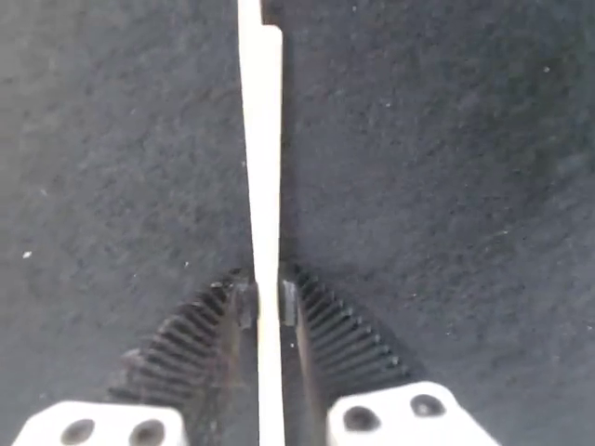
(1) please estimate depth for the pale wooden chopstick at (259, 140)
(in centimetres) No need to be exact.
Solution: 10 cm
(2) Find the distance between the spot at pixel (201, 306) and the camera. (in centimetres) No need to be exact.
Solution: 10 cm
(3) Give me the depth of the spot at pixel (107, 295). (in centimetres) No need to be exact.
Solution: 12 cm
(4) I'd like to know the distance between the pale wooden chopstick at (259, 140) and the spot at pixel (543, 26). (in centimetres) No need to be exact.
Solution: 7 cm
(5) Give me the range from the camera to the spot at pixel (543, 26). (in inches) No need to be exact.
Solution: 4 in
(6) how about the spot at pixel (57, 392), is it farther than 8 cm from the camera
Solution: yes
